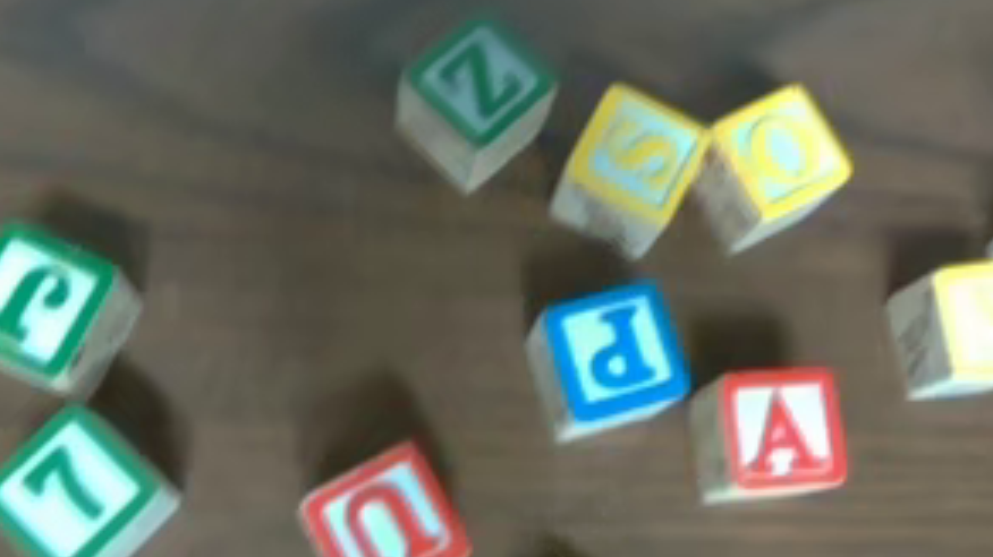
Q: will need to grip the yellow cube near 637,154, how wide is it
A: 3.1 centimetres
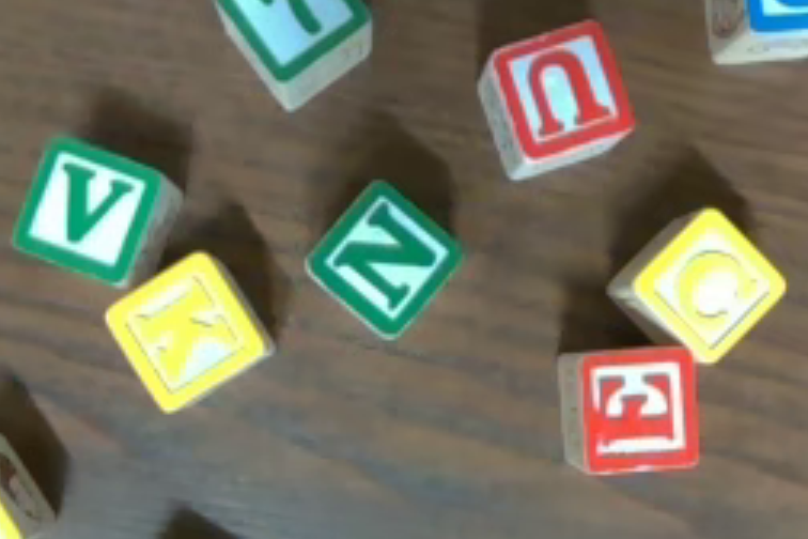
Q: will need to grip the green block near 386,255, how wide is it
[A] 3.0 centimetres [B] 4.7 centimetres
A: A
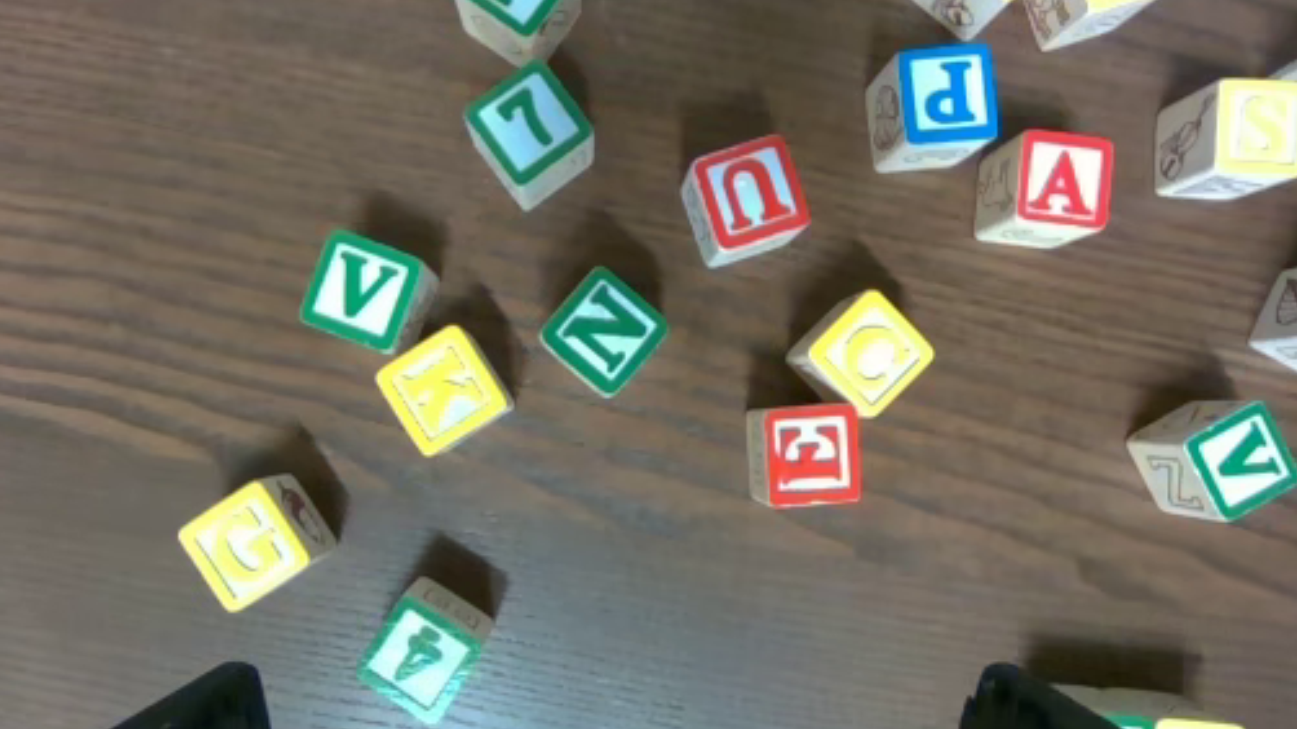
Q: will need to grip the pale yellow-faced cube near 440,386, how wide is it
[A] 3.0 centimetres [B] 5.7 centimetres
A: A
